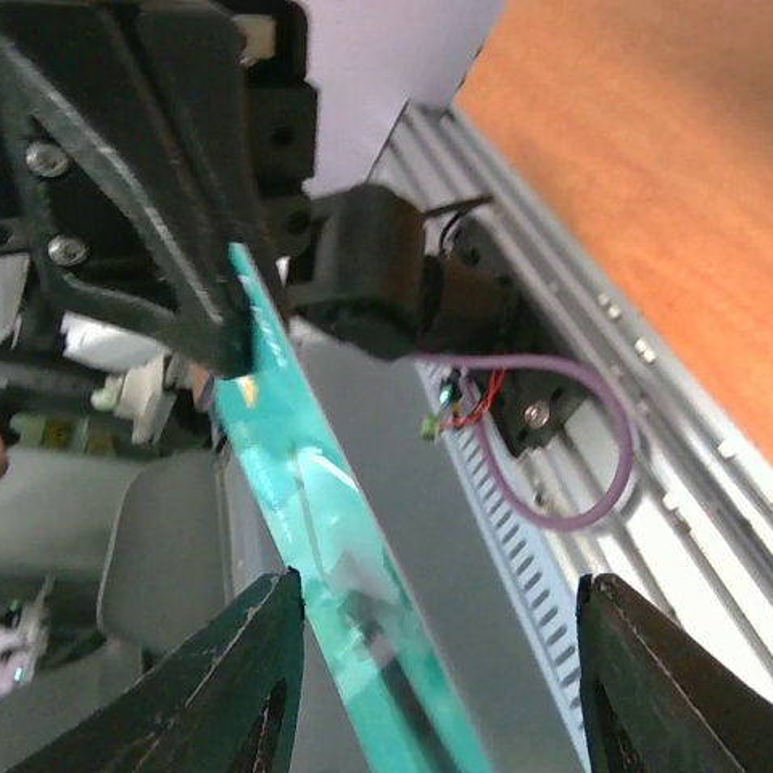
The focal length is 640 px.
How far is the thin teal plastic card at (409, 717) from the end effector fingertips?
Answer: 16 mm.
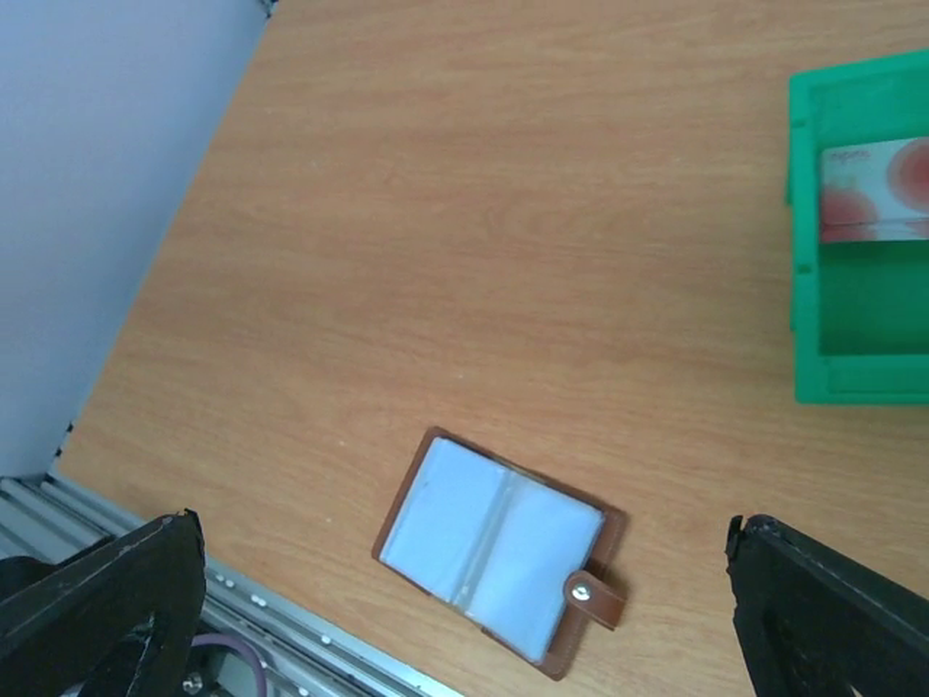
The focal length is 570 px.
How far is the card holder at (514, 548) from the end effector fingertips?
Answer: 277 mm.
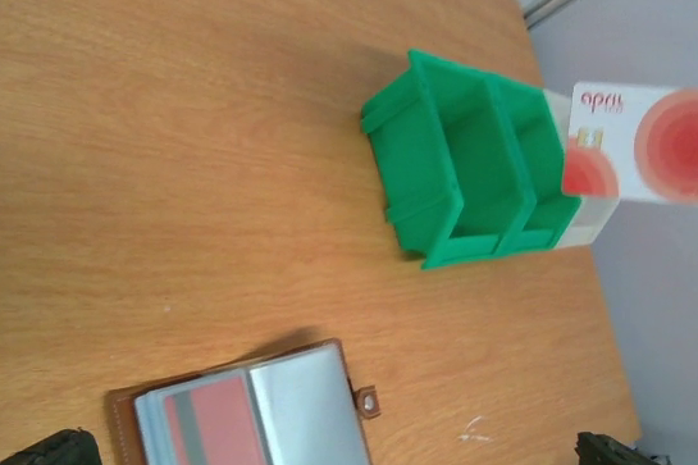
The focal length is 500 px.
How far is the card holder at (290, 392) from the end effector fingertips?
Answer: 233 mm.
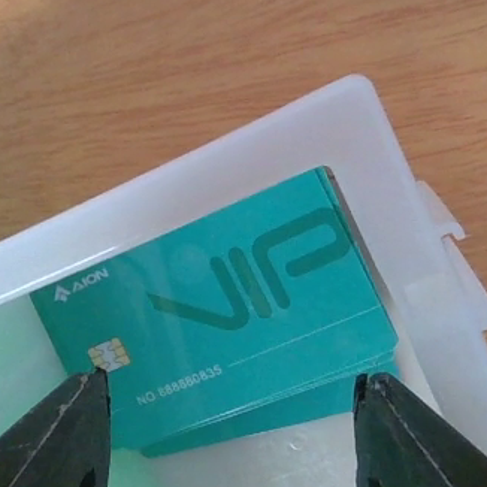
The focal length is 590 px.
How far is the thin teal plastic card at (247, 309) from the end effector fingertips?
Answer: 59 mm.
